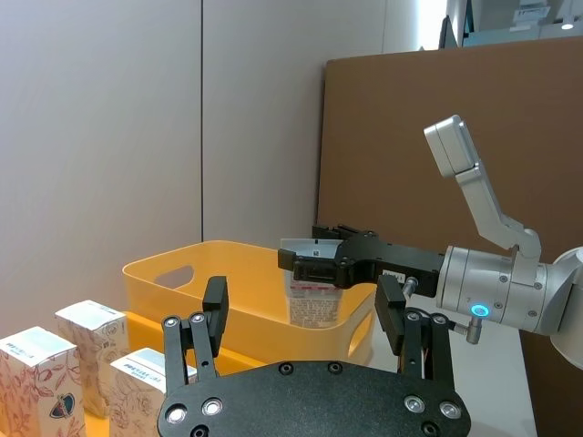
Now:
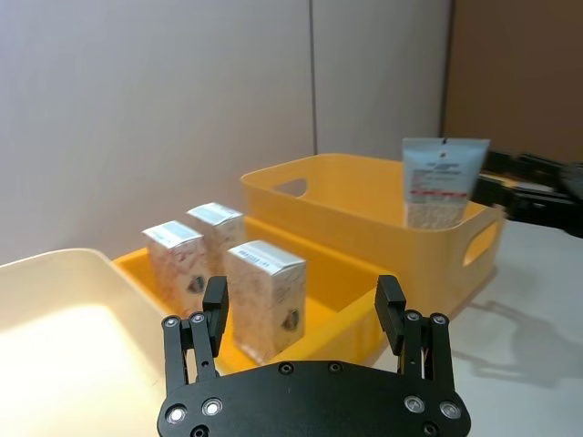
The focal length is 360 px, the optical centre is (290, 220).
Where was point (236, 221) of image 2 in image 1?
[118, 324]
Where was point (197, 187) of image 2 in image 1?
[67, 280]
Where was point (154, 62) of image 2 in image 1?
[28, 145]
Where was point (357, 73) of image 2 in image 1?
[243, 165]
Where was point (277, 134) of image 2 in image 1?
[163, 221]
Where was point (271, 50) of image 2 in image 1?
[161, 141]
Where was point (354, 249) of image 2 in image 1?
[247, 348]
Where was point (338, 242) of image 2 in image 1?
[230, 340]
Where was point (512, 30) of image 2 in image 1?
[366, 140]
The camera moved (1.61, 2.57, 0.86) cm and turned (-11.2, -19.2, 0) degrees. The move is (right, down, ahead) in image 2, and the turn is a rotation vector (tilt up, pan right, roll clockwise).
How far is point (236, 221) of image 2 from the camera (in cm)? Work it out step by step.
Same point in image 1: (118, 324)
Lens distortion: small
Corrected for the turn = (118, 324) rotated by (11.2, 19.2, 0) degrees = (254, 245)
Shift in y = 245 - 221 = 24 px
Pixels from centre = 245 - 220 = 25 px
Depth = (focal length * move down - pixels from centre * move ahead) / shift = (360 * 2.57 - 25 * 0.86) / 24 = (925.2 - 21.5) / 24 = 903.7 / 24 = 37.7 cm
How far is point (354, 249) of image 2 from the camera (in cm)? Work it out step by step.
Same point in image 1: (247, 348)
Lens distortion: small
Corrected for the turn = (247, 348) rotated by (11.2, 19.2, 0) degrees = (369, 274)
Shift in y = 274 - 249 = 25 px
Pixels from centre = 274 - 220 = 54 px
Depth = (focal length * move down - pixels from centre * move ahead) / shift = (360 * 2.57 - 54 * 0.86) / 25 = (925.2 - 46.44) / 25 = 878.76 / 25 = 35.2 cm
